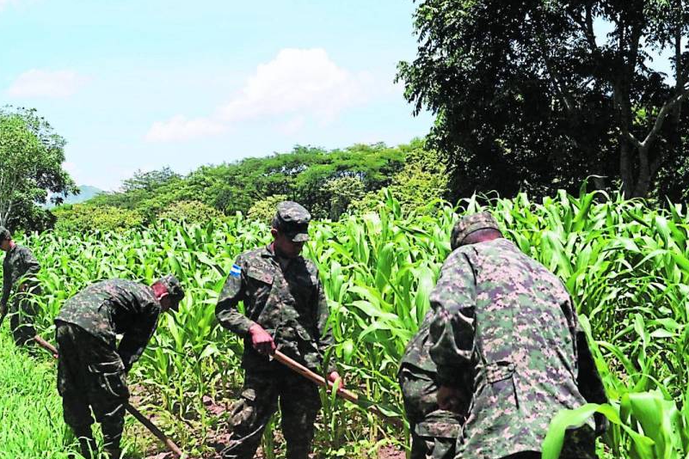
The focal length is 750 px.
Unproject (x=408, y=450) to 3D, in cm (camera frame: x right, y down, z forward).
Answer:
(33, 115, 392)

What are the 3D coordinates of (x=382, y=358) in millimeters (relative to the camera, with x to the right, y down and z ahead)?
(223, 755, 4415)

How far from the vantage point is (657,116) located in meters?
18.1

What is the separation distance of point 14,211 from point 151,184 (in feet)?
70.8

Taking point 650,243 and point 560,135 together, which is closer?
point 650,243

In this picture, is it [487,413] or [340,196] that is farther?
[340,196]

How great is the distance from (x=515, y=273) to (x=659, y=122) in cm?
1656

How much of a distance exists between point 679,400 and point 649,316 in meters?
0.81

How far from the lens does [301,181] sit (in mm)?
48494

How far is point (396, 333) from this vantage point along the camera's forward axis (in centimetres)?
366

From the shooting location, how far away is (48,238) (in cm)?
1477

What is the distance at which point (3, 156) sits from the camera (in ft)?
141

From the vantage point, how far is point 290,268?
429 centimetres

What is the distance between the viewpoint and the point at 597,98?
19519 millimetres

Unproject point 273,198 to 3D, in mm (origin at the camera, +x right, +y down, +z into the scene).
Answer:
(-4573, -2019, 47987)

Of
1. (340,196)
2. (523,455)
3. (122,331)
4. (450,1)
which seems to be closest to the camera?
(523,455)

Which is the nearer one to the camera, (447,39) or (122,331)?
(122,331)

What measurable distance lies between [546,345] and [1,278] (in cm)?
1207

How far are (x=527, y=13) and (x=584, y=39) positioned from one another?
1.95m

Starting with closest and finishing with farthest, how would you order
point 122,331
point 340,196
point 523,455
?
point 523,455
point 122,331
point 340,196

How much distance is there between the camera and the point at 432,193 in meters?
27.7

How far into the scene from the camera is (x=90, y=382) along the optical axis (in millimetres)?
4442

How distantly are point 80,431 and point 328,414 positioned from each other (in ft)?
4.94
